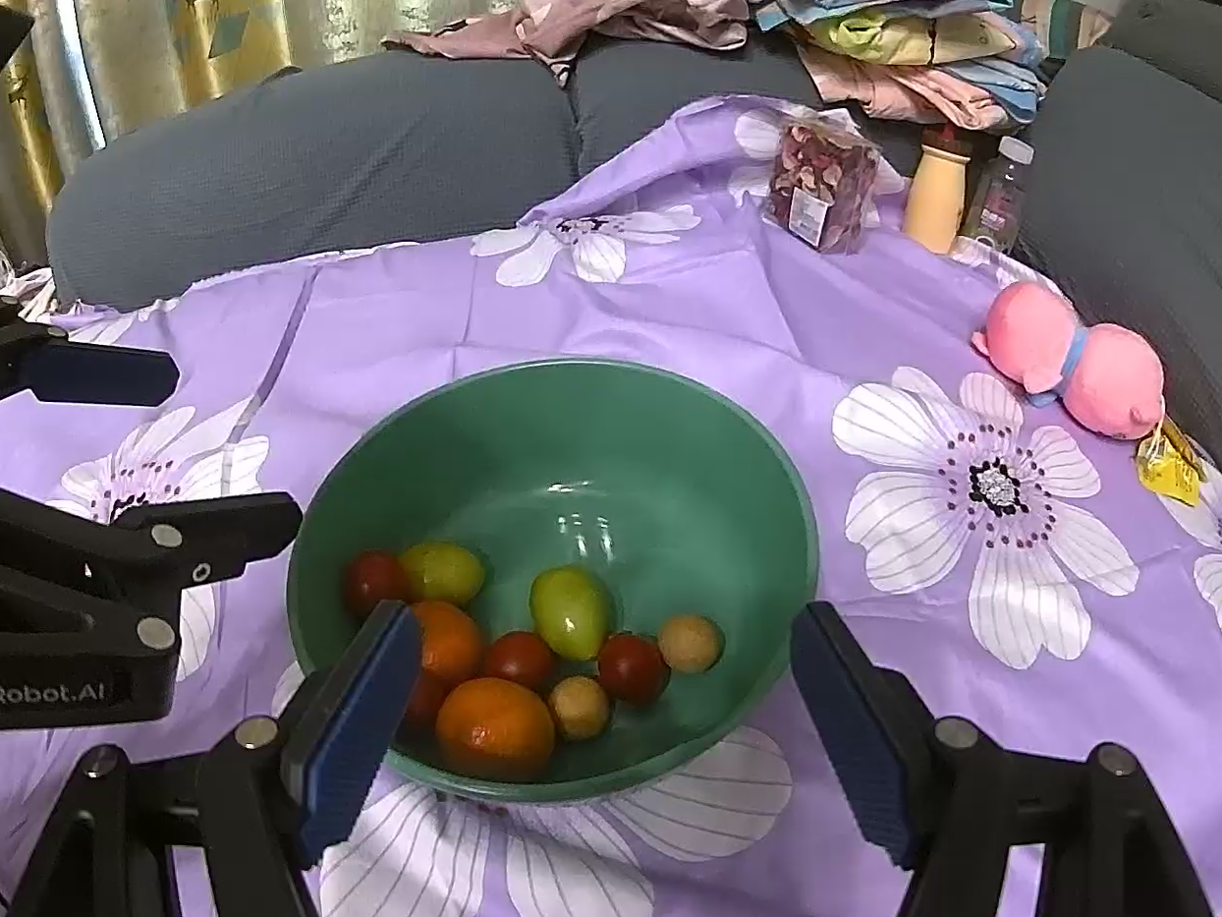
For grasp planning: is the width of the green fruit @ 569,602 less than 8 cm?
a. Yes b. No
a
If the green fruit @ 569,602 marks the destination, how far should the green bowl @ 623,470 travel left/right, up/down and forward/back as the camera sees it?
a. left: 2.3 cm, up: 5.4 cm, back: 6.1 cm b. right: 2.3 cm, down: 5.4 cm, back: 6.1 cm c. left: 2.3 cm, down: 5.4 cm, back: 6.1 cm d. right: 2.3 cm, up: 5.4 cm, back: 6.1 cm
c
